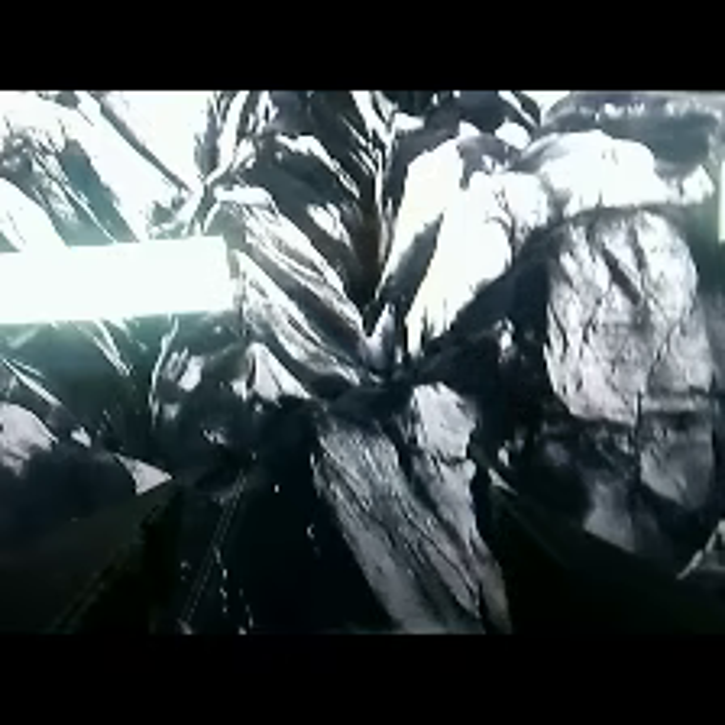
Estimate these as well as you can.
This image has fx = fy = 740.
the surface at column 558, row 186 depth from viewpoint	0.27 metres
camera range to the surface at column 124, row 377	0.31 metres
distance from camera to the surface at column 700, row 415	0.30 metres
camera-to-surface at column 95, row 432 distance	0.32 metres
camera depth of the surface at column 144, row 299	0.30 metres
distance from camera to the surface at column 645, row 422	0.30 metres
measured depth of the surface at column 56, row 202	0.29 metres
